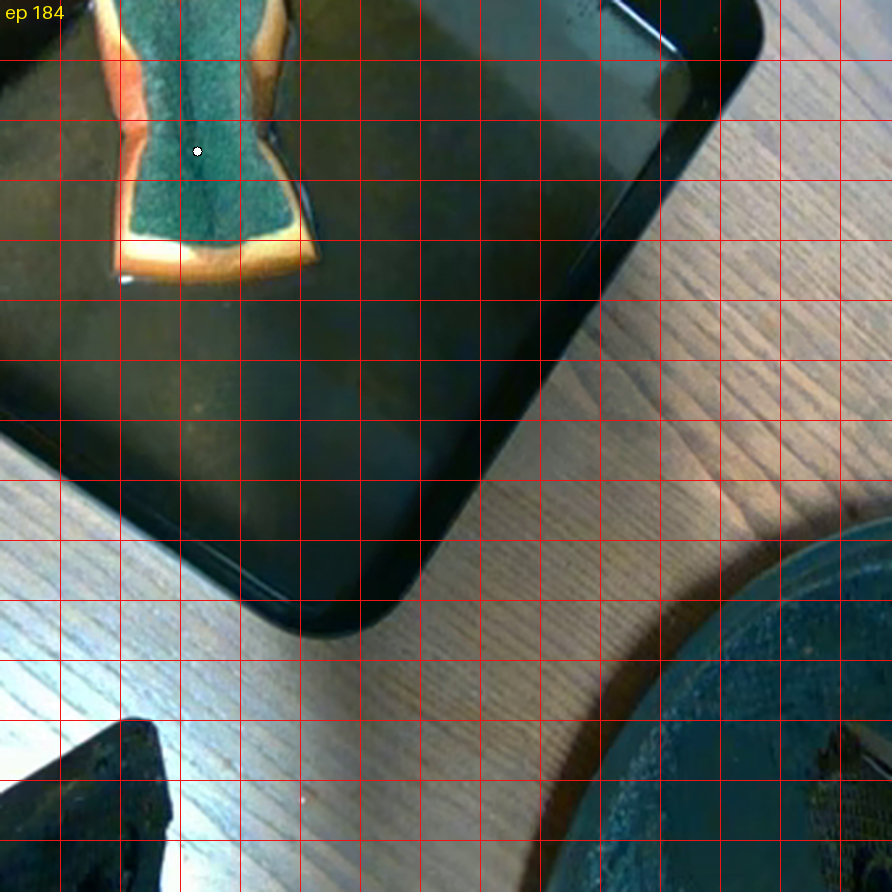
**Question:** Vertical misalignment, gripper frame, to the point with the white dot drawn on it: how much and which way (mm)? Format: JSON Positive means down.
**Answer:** {"down_mm": -47}

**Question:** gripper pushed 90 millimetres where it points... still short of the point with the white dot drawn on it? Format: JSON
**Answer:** {"result": true}

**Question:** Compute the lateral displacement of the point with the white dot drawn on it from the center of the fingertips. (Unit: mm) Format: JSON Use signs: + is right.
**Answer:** {"right_mm": -82}

